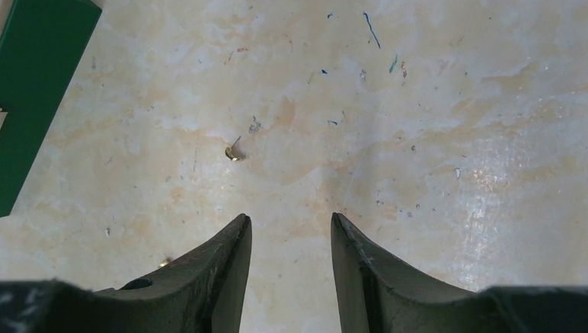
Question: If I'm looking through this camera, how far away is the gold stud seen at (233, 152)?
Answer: 24.6 cm

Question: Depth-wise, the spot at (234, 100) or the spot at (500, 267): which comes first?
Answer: The spot at (500, 267)

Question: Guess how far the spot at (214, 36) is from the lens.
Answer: 24.1 cm

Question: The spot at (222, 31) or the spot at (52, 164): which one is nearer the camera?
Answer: The spot at (222, 31)

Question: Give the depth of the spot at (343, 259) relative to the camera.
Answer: 10.9 cm

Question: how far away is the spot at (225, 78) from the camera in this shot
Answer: 24.2 cm

